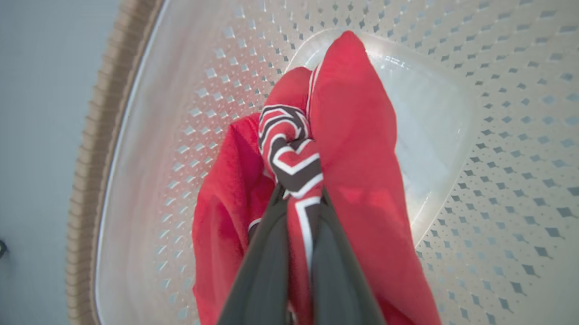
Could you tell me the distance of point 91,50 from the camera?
9.42 inches

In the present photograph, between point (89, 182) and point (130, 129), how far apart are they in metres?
0.031

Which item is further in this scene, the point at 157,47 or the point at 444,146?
the point at 444,146

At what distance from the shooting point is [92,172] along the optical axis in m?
0.109

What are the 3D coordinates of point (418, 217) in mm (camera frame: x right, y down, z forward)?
(119, 51, 210)

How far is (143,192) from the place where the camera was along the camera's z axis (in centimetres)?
13.7

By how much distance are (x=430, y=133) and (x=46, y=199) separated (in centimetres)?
44.5

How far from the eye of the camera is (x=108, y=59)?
3.72 inches

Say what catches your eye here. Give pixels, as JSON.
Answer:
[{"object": "red jersey", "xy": [289, 150]}]

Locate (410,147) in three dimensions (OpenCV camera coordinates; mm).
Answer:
(107, -13, 202)

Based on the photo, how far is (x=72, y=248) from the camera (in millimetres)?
112

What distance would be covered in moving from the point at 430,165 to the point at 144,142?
21.8 centimetres

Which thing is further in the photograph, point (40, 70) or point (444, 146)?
point (40, 70)

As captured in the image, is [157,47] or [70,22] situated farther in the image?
[70,22]

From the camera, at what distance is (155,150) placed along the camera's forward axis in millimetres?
134

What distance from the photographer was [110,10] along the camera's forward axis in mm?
229

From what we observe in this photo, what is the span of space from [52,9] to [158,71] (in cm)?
26.2

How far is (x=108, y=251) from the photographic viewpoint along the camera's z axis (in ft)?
0.419
